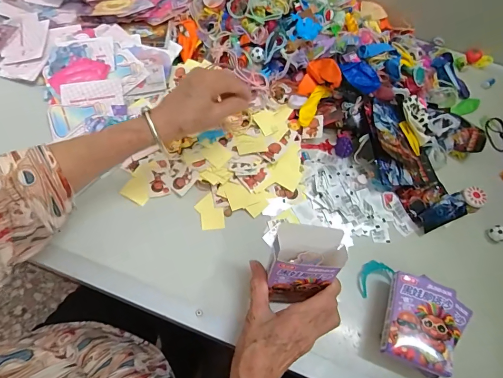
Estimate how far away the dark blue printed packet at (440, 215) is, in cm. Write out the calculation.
Edges: (419, 221), (464, 200)
Real span ≈ 6.9 cm
Apparent span = sqrt((464 - 419)^2 + (221 - 200)^2) = 50 px
Focal length ≈ 330 px
Distance from the camera = focal length * real span / apparent span = 330 * 6.9 / 50 = 45.5 cm
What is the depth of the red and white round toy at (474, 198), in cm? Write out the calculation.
Edges: (463, 196), (487, 196)
Real span ≈ 3.4 cm
Apparent span = 487 - 463 = 24 px
Distance from the camera = focal length * real span / apparent span = 330 * 3.4 / 24 = 46.8 cm
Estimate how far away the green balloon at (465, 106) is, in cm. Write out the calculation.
Edges: (450, 111), (480, 102)
Real span ≈ 5.3 cm
Apparent span = sqrt((480 - 450)^2 + (111 - 102)^2) = 31 px
Distance from the camera = focal length * real span / apparent span = 330 * 5.3 / 31 = 56.4 cm
